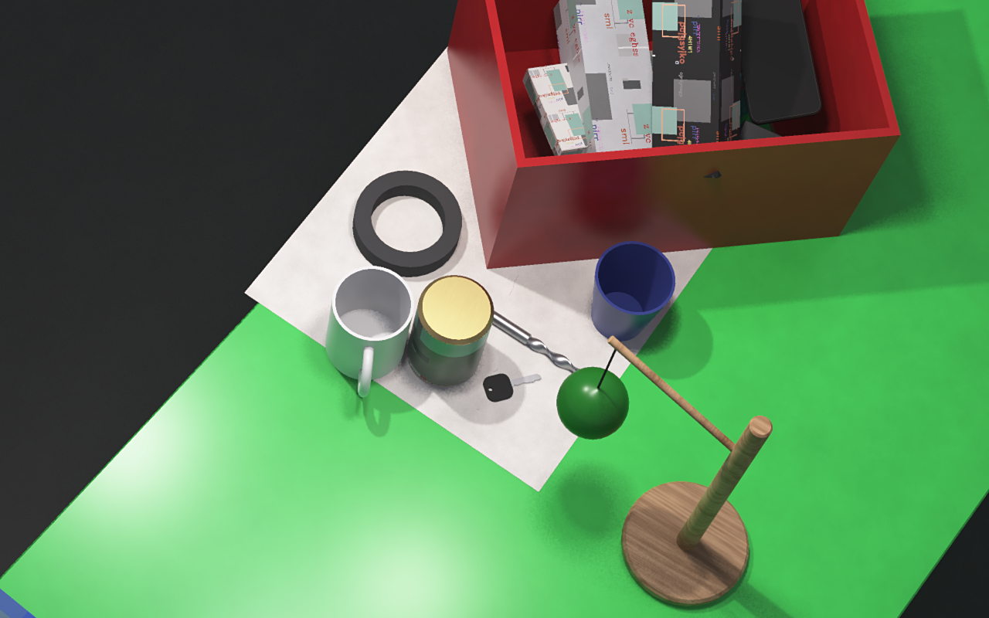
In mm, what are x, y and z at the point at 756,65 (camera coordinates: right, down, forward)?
(266, -248, 2292)

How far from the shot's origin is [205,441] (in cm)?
218.4

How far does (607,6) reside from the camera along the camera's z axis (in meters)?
2.249

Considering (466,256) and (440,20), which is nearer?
(466,256)

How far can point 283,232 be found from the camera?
332.3 cm

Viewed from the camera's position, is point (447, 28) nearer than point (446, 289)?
No

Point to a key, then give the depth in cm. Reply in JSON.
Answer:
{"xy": [504, 385], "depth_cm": 224.8}

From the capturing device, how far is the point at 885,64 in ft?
8.118

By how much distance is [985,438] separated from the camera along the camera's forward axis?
2.299m

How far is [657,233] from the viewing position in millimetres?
2293

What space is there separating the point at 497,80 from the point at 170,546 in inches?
21.35

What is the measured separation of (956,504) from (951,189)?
0.361m

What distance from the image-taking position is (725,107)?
218.8 centimetres

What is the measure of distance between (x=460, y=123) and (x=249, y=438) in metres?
0.418

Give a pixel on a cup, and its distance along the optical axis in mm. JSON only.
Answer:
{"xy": [630, 289], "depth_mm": 2300}

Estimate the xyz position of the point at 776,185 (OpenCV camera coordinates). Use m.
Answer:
(0.280, -0.123, 2.234)

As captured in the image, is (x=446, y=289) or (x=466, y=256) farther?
(x=466, y=256)

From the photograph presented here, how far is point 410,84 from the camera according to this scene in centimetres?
345.7

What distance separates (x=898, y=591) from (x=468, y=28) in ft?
2.314
